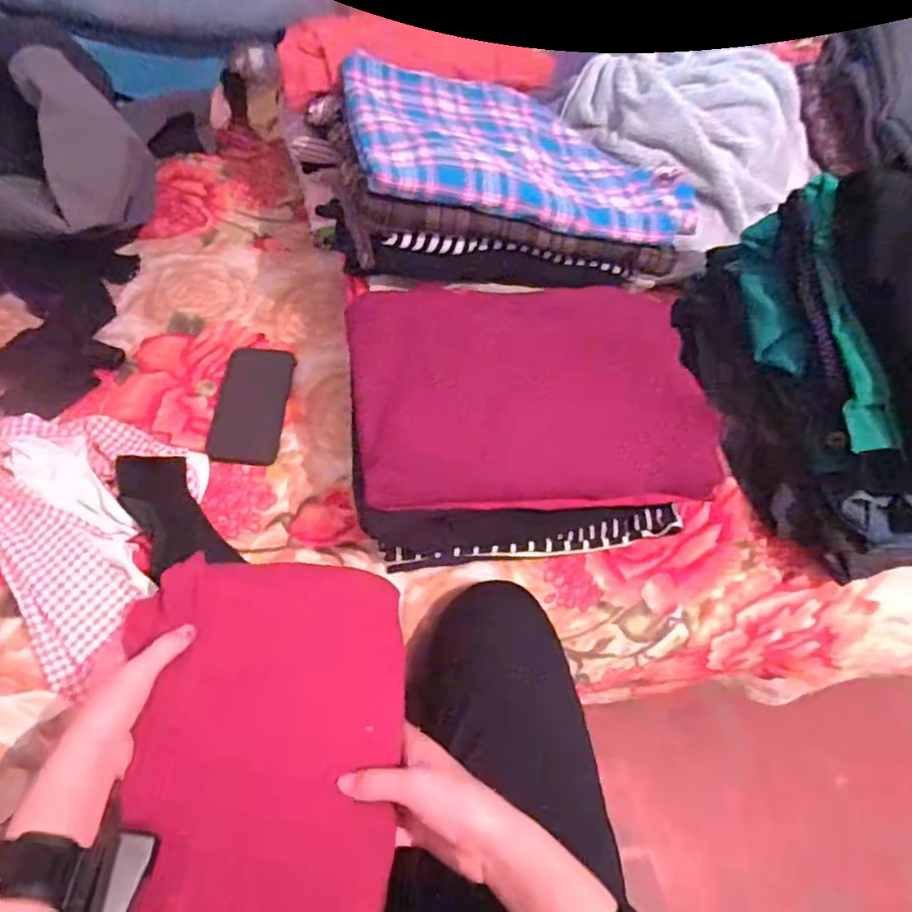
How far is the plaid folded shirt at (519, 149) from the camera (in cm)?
67.0
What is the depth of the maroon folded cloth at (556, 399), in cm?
59.5
